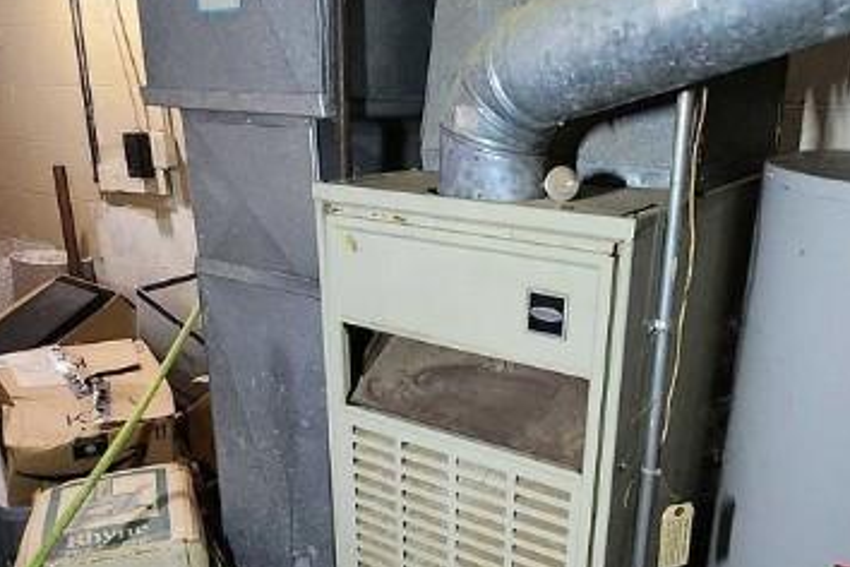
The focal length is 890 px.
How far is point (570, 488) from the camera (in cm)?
118.2
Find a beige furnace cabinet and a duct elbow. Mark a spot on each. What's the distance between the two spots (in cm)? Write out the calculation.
Beige furnace cabinet: pixel (483, 527), depth ≈ 128.2 cm
Duct elbow: pixel (491, 140), depth ≈ 118.9 cm
Difference in the image plane ≈ 53.1 cm
Depth difference = 128.2 − 118.9 = 9.3 cm
Total distance = √(difference in the image plane² + depth difference²) = √(53.1² + 9.3²) = 53.9 cm
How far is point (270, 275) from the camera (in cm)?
168.5
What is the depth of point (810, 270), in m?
1.221
